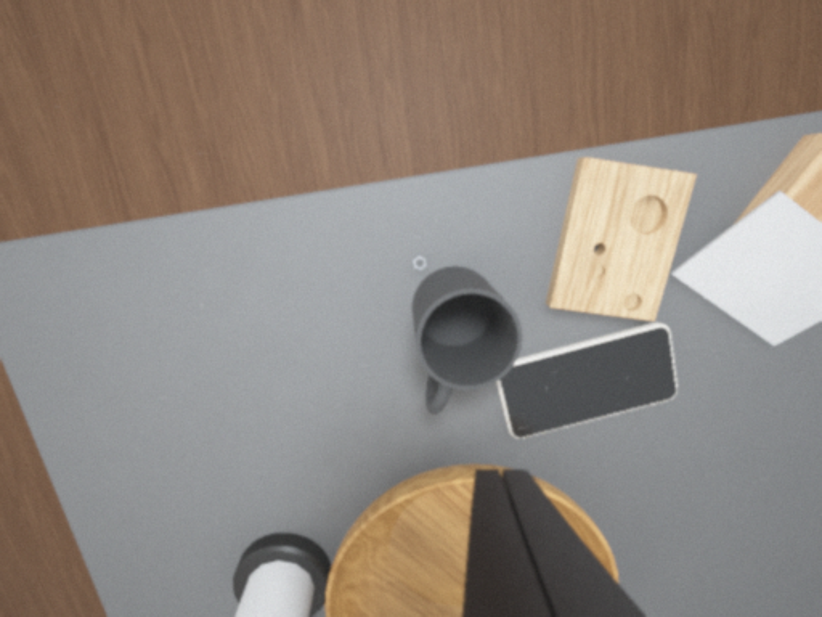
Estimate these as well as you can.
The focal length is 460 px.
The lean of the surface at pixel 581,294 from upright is 90 degrees.
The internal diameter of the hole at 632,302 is 1.5 centimetres.
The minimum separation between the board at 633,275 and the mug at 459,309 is 4.2 centimetres.
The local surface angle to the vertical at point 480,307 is 90 degrees.
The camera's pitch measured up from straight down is 15 degrees.
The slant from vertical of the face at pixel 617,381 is 90 degrees.
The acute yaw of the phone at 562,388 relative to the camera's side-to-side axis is 15 degrees.
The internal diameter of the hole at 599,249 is 1.0 centimetres.
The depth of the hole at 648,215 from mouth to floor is 0.9 centimetres.
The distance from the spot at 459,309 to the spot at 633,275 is 14.0 centimetres.
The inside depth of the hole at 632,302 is 0.7 centimetres.
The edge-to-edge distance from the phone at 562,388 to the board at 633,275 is 0.6 centimetres.
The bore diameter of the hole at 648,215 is 3.0 centimetres.
